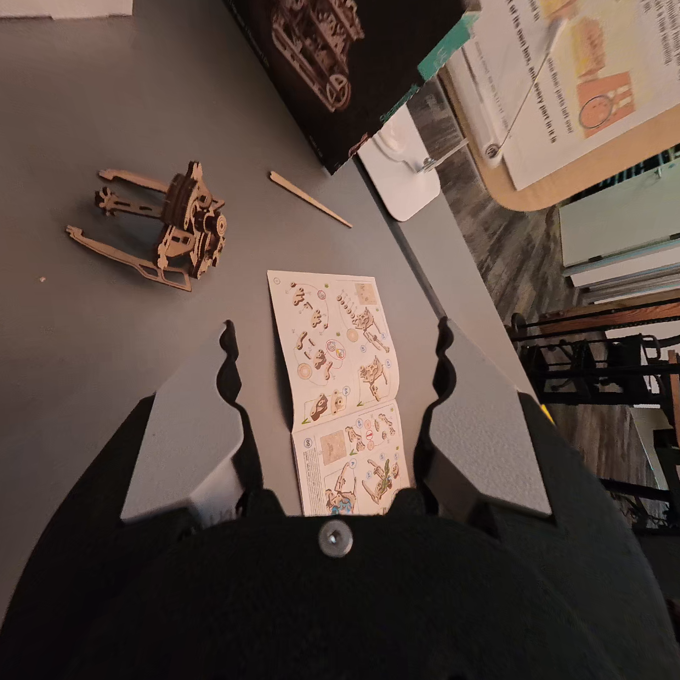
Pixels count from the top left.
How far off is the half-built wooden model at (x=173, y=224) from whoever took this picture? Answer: 163 millimeters or so.
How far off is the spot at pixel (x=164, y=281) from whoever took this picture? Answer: 194 millimeters or so.
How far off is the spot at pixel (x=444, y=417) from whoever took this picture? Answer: 78 millimeters or so.
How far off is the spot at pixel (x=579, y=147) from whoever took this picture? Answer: 260 millimeters or so.
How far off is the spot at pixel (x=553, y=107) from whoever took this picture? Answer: 252 millimeters or so.
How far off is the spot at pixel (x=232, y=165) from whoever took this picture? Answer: 256 millimeters or so.
